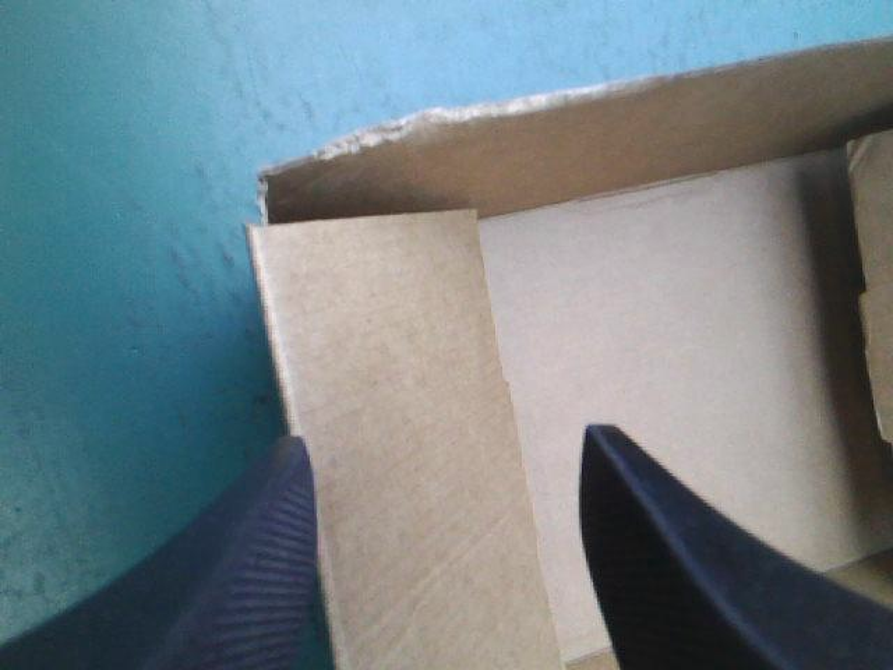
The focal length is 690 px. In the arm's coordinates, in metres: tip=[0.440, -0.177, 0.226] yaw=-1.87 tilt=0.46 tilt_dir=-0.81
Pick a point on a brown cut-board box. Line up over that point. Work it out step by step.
Brown cut-board box: pixel (497, 278)
Where the gripper would land: (359, 402)
Error right in the picture ≈ 0.053 m
Error up in the picture ≈ 0.045 m
Picture right, in the arm's axes = (cos(yaw), sin(yaw)) = (cos(-1.87), sin(-1.87)) = (-0.295, -0.956)
Picture up, in the arm's axes = (-sin(yaw), cos(yaw)) = (0.956, -0.295)
Move = error right * picture right + error up * picture up = 0.053 * (-0.295, -0.956) + 0.045 * (0.956, -0.295) = (0.027, -0.064) m
New position = tip + move = (0.440, -0.177) + (0.027, -0.064) = (0.467, -0.241) m
Length of the move = sqrt(0.027^2 + (-0.064)^2) = 0.069 m
Lined up before the move (within 0.02 m)? 0.069 >= 0.02, so no
